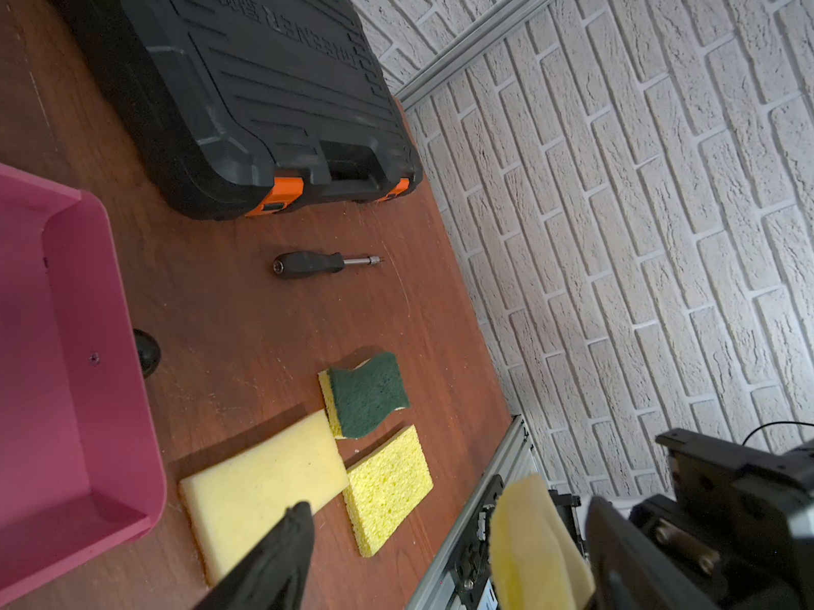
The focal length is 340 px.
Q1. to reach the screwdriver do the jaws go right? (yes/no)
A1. no

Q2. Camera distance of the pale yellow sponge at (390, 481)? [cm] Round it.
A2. approx. 37 centimetres

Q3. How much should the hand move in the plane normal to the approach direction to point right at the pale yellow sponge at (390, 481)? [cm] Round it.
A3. 7 centimetres to the left and 23 centimetres down

